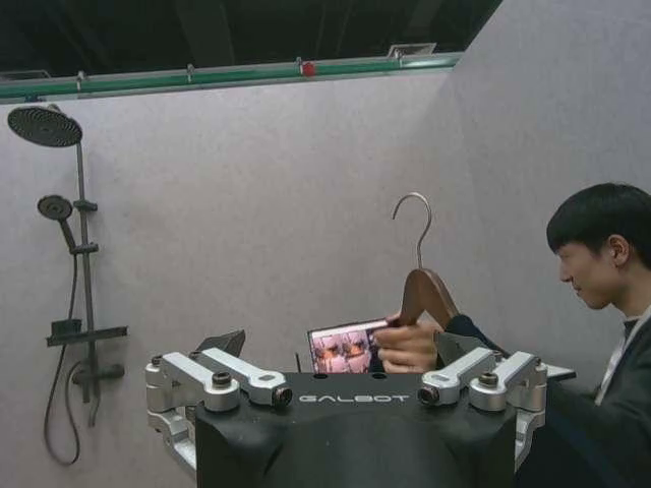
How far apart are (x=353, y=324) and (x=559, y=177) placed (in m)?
0.959

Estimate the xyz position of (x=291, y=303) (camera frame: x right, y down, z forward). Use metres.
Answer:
(-0.133, 0.259, 1.814)

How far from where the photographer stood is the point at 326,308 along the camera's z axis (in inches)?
71.98

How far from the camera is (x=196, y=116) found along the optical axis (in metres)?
1.891

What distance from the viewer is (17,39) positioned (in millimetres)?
3639

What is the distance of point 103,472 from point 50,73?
4112 mm

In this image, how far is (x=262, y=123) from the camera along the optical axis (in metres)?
1.925

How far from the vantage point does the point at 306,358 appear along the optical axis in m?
1.772

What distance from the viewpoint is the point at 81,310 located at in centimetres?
170.1

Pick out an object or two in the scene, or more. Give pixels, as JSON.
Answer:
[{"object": "wooden hanger", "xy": [425, 294]}]

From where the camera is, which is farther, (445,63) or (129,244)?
(445,63)

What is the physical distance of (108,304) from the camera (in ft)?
5.646

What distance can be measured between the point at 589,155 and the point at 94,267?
1969 mm

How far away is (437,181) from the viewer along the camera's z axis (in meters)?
1.987

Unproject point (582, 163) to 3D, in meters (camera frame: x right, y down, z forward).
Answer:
(0.880, -0.281, 1.326)

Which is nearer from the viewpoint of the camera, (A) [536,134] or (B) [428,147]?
(A) [536,134]

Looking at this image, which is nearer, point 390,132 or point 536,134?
point 536,134

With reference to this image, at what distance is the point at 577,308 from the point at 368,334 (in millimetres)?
778
